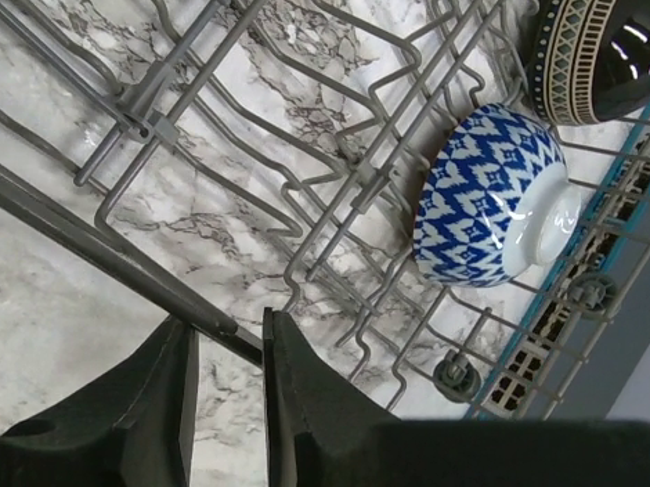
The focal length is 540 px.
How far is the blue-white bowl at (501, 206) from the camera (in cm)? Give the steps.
True size ≈ 9.9 cm
Opposite edges: (459, 285), (540, 124)
Size in pixels = √((540 − 459)² + (285 − 124)²) = 180 px
Distance = focal length × true size / size in pixels = 540 × 9.9 / 180 = 29.7 cm
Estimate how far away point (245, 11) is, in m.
0.215
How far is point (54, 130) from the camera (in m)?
0.189
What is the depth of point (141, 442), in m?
0.081
